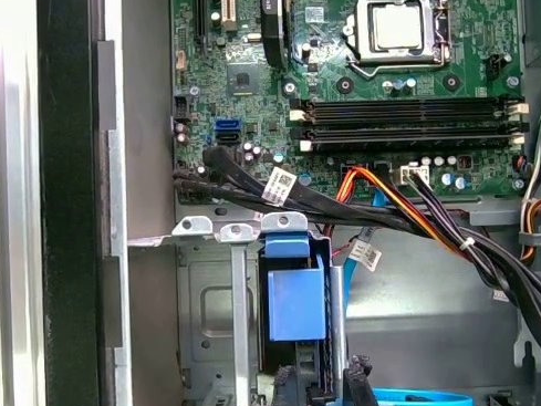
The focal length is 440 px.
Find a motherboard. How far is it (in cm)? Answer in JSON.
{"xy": [329, 59], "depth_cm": 30.7}
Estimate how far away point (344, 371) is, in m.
0.155
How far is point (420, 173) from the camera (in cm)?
28.4
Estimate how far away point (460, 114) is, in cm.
29.9
